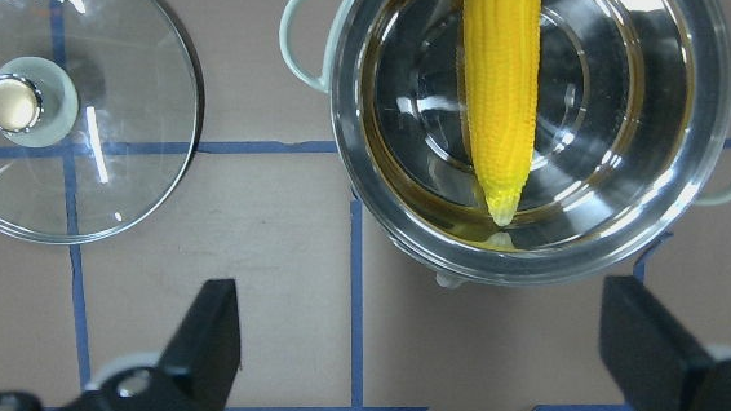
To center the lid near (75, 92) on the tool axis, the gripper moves 0.249 metres left and 0.018 metres up.
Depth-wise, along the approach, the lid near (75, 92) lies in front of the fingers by 0.310 metres.
